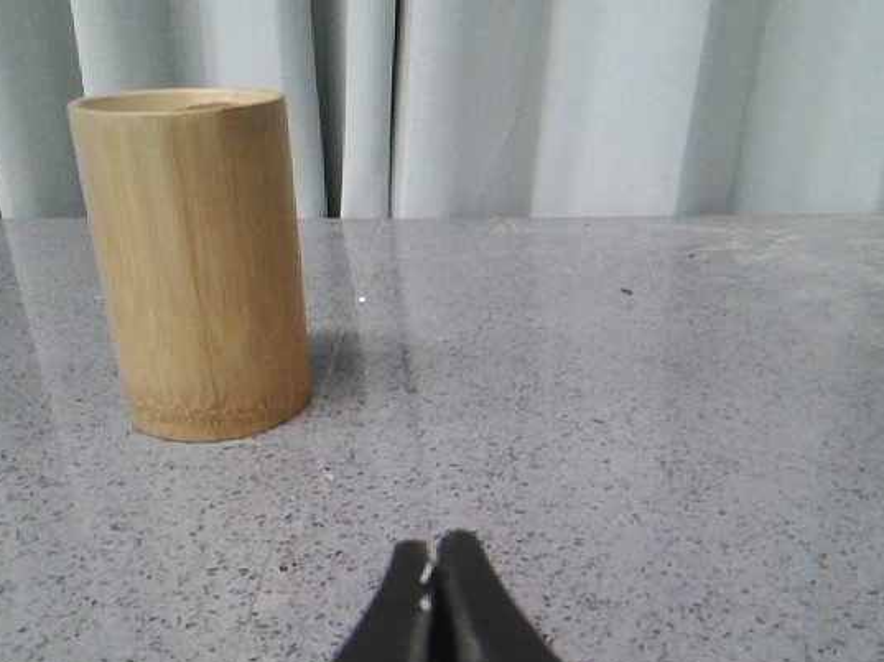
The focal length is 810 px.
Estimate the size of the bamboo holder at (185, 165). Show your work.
True size ~ 15.1 cm
Edges: (174, 89), (213, 439)
Size in the image = sqrt((213 - 174)**2 + (439 - 89)**2) = 352 px
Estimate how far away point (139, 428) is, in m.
0.339
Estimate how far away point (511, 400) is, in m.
0.363
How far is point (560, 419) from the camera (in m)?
0.348
